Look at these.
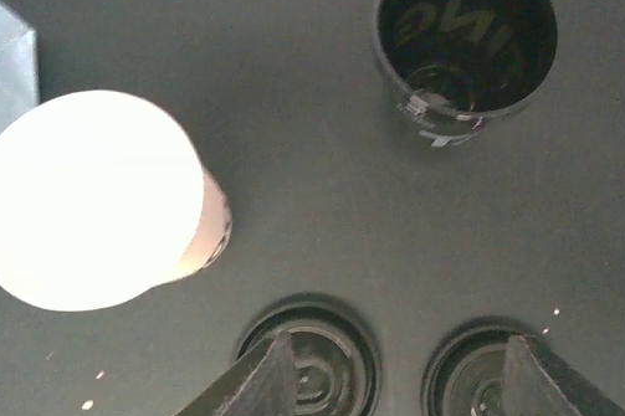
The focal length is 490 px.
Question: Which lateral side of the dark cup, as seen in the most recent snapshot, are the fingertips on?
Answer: Left

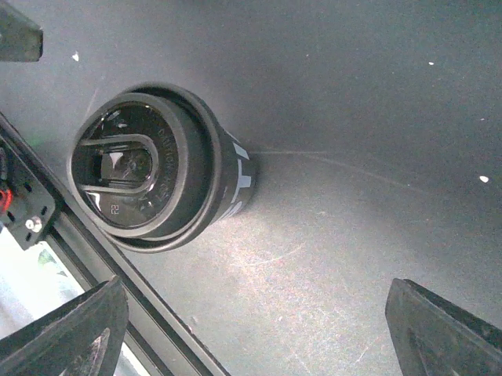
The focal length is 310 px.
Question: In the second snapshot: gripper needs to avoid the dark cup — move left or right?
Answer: Right

